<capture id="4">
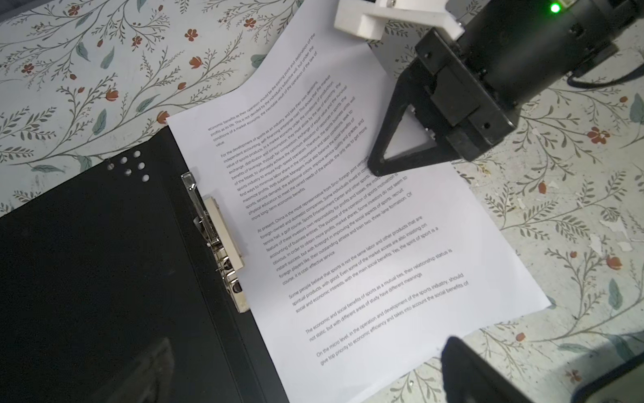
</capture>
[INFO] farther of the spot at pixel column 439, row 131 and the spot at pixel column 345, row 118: The spot at pixel column 345, row 118
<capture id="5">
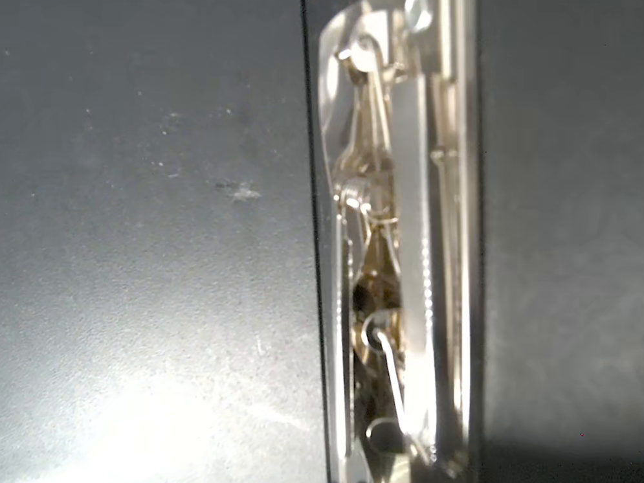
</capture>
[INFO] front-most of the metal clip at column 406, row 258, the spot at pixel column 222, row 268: The metal clip at column 406, row 258
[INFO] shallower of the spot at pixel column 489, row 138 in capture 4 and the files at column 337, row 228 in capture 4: The spot at pixel column 489, row 138 in capture 4
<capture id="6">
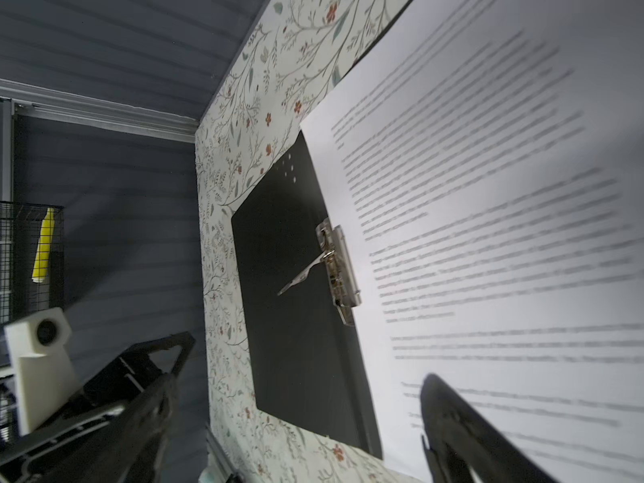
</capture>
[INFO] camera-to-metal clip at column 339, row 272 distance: 26.7 cm
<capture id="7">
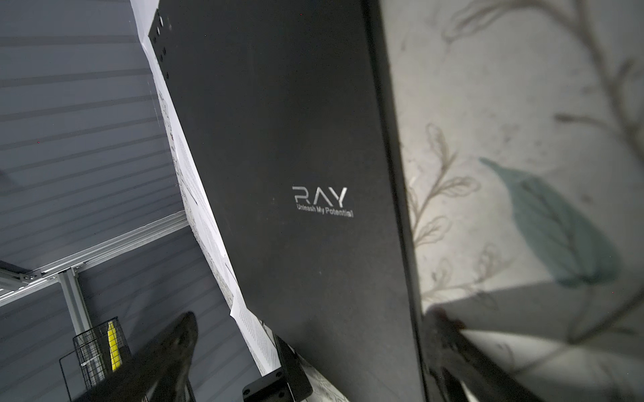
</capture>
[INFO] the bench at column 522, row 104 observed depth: 5.0 cm
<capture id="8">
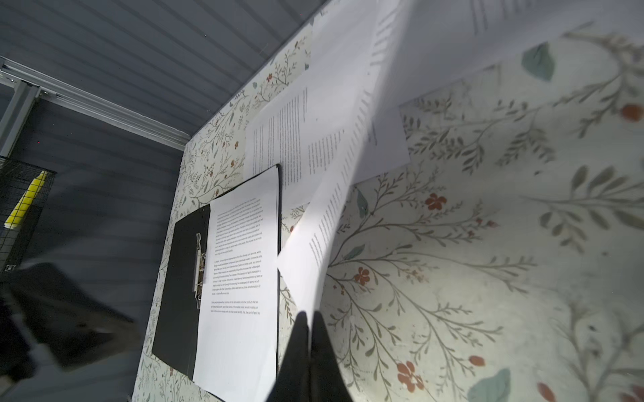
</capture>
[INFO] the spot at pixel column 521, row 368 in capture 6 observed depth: 16.2 cm
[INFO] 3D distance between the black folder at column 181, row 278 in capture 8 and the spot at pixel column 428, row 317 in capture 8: 53.6 cm
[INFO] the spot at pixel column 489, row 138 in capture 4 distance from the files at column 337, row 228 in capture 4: 14.2 cm
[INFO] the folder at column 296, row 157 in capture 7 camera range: 11.6 cm
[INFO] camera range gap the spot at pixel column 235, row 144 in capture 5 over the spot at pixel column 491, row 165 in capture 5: 4.4 cm
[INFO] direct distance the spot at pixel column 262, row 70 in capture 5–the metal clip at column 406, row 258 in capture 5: 5.3 cm
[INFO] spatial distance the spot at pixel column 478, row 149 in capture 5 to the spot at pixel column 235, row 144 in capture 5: 6.2 cm
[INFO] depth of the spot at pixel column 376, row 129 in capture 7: 7.9 cm
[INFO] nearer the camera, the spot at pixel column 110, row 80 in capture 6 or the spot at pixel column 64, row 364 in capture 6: The spot at pixel column 64, row 364 in capture 6
